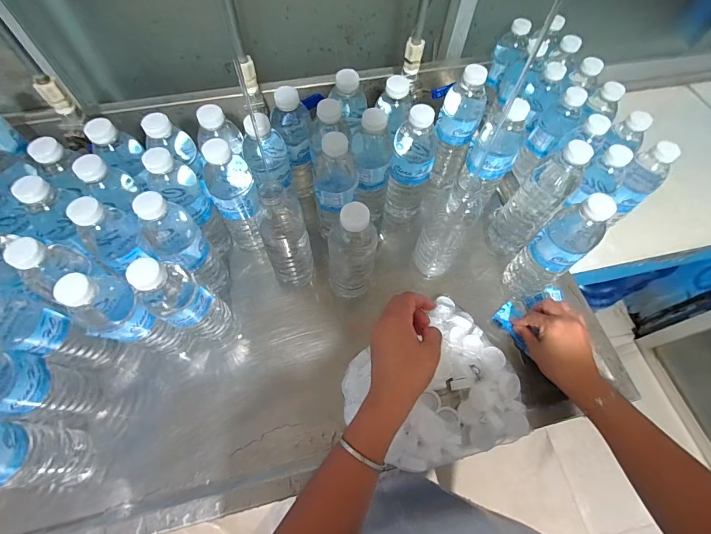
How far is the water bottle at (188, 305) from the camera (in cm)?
43.7
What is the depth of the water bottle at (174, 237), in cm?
47.4
